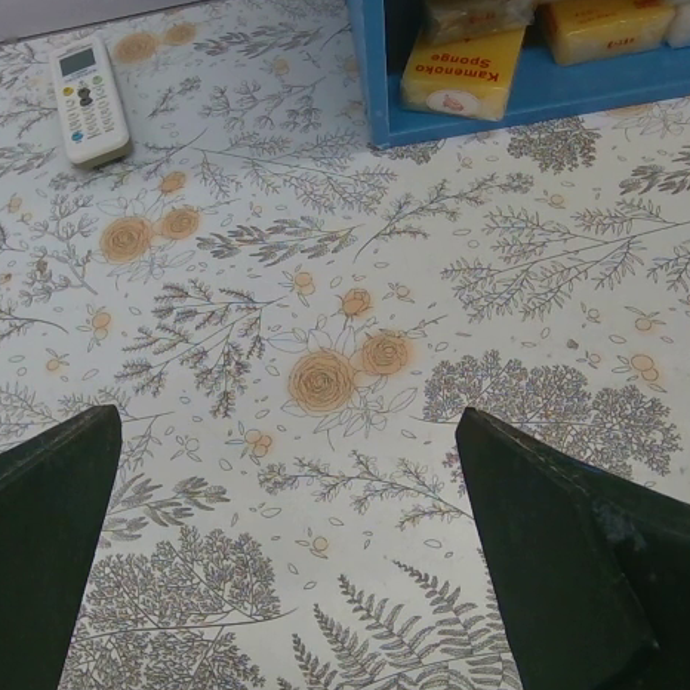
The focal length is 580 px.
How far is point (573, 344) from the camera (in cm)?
32.9
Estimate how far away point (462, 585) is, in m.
0.288
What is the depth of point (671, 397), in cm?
30.8
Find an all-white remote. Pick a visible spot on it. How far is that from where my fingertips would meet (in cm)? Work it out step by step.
Where the fingertips would meet: at (289, 423), depth ≈ 14.9 cm
All-white remote: at (96, 139), depth ≈ 43.0 cm
Ahead = object depth - fingertip depth = 43.0 - 14.9 = 28.1 cm
Right of the fingertips ≈ -14.6 cm
Down from the fingertips ≈ -17.7 cm
Distance = √(ahead² + right² + down²) = √(28.1² + (-14.6)² + (-17.7)²) = 36.3 cm
